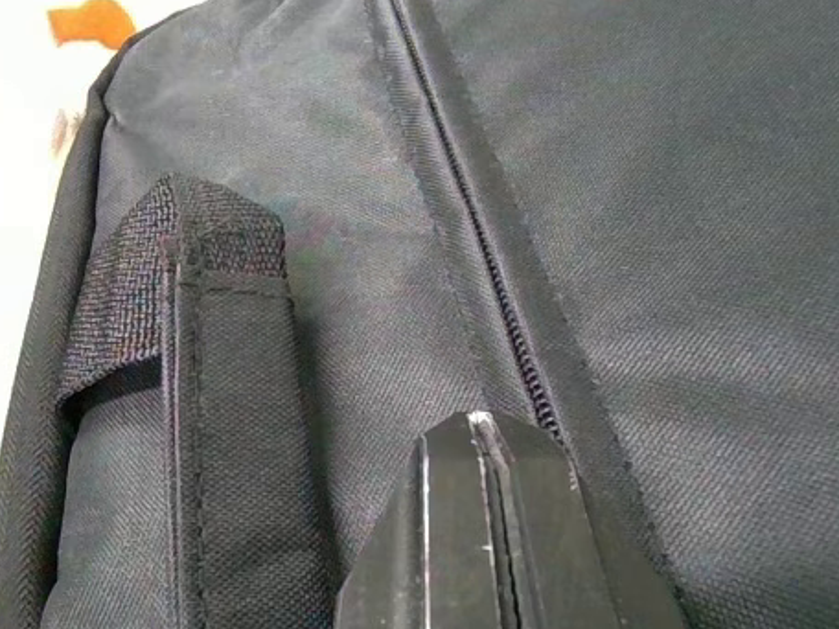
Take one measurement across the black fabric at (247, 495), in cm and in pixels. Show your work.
True size ≈ 2.0 cm
Endpoints: (175, 499), (315, 493)
Apparent size = √((315 - 175)² + (499 - 493)²) = 140 px
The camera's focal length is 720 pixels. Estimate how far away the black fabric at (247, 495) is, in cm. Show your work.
Distance = focal length · true size / apparent size = 720 · 2.0 / 140 = 10.3 cm
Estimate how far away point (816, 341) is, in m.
0.100
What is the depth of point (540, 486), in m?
0.071
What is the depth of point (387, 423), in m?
0.117
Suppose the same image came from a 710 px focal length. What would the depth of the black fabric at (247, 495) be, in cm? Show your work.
Distance = focal length · true size / apparent size = 710 · 2.0 / 140 = 10.1 cm
